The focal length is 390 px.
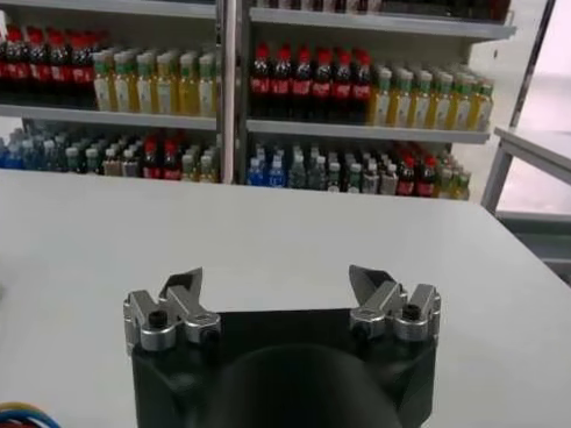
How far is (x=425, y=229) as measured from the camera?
519 millimetres

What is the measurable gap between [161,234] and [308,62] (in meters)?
1.03

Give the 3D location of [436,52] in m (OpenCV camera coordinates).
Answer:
(0.616, -0.656, 1.571)

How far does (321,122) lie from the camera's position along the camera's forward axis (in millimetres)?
1337

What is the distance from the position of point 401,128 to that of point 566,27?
3.750 feet

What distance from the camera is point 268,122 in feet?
4.35

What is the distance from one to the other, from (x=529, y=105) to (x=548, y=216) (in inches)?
26.86

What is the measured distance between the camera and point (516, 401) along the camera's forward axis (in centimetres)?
27.7

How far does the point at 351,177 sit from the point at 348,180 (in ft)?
0.07

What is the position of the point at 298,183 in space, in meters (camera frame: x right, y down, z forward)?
(0.047, -0.113, 1.425)

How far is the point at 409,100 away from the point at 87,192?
43.84 inches

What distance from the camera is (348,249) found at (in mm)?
459

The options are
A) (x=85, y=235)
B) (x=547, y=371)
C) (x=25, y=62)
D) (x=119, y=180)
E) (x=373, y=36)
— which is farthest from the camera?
(x=373, y=36)

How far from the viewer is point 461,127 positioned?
1370 millimetres

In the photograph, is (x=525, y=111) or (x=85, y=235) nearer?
(x=85, y=235)

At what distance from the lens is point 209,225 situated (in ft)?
1.60

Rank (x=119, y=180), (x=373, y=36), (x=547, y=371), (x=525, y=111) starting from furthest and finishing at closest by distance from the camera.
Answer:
(x=525, y=111) > (x=373, y=36) > (x=119, y=180) > (x=547, y=371)

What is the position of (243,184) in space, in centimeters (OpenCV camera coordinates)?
(-15.4, -10.9, 141.9)

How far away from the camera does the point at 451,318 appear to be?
0.36 meters

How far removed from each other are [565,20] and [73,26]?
2.14 metres

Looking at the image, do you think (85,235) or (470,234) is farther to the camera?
(470,234)

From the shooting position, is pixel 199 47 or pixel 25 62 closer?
pixel 25 62

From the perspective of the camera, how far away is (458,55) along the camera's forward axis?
5.199 feet
